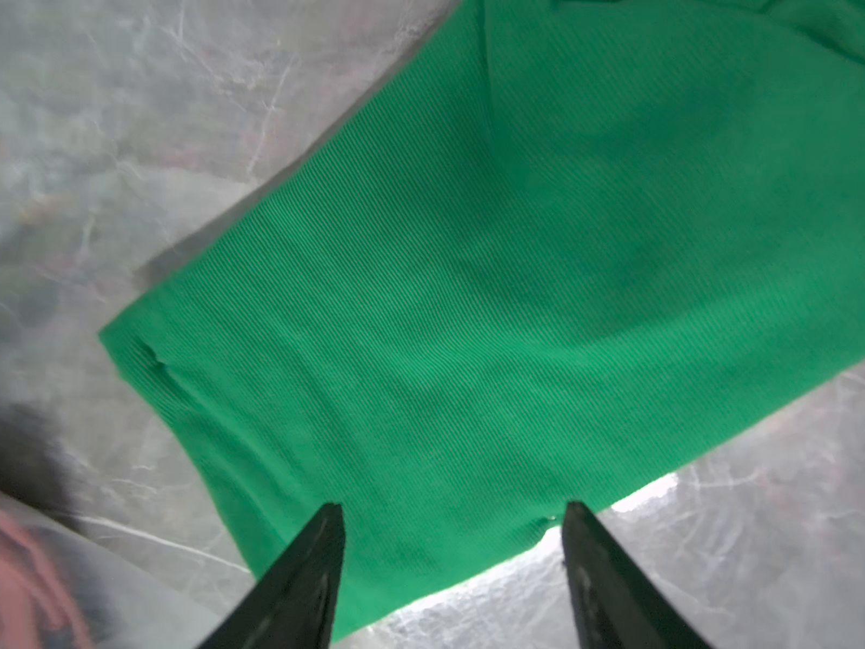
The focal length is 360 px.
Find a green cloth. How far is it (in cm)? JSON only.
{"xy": [618, 224], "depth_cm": 13.5}
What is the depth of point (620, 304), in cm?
13.4
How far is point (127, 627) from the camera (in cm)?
22.1
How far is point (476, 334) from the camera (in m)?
0.14
